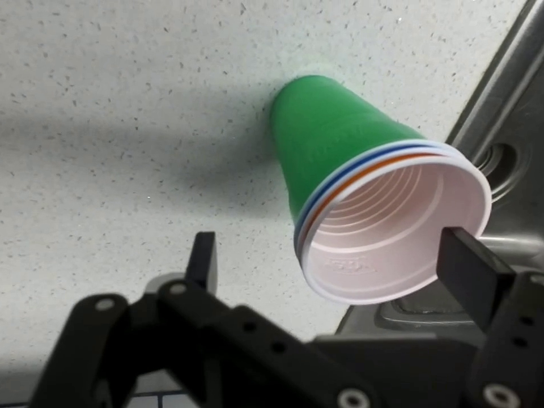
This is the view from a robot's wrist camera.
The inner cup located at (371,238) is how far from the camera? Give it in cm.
Approximately 24.7 cm
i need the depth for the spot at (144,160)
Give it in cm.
Approximately 28.9 cm
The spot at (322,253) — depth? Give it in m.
Approximately 0.230 m
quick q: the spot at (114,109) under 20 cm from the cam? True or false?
False
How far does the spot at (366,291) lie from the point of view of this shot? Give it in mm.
Approximately 227 mm
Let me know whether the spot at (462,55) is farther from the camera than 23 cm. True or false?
True
